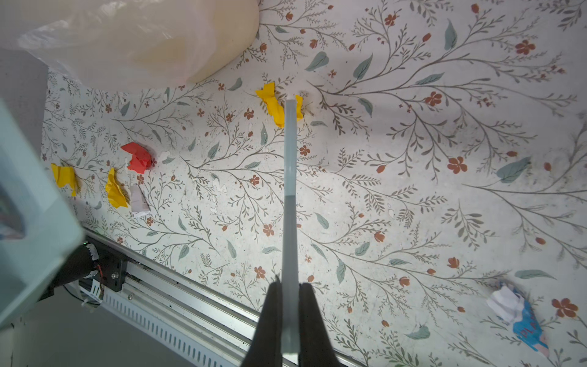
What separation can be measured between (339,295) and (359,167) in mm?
162

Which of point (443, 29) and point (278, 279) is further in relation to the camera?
point (278, 279)

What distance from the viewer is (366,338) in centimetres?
26.6

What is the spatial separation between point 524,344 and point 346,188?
23.6 centimetres

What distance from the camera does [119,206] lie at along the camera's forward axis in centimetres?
40.6

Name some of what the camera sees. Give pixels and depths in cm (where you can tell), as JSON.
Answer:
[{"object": "white-and-blue scrap", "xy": [518, 314], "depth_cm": 20.2}, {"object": "pale brush", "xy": [289, 191]}]

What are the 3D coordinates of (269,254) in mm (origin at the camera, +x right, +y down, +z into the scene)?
(-33, 107, 309)

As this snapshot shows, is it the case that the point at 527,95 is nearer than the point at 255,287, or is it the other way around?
the point at 527,95

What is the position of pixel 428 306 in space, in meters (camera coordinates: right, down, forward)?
(0.162, 0.142, 0.243)

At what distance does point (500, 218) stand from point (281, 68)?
0.32m

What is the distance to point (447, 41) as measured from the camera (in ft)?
0.77

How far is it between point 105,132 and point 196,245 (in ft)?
1.01

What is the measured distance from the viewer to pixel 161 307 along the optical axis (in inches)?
14.94

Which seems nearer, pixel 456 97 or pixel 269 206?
pixel 456 97

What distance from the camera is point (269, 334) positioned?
0.212 feet

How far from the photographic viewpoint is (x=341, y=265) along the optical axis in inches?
10.81

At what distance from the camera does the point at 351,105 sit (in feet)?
0.88

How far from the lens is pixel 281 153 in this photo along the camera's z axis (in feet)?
0.98
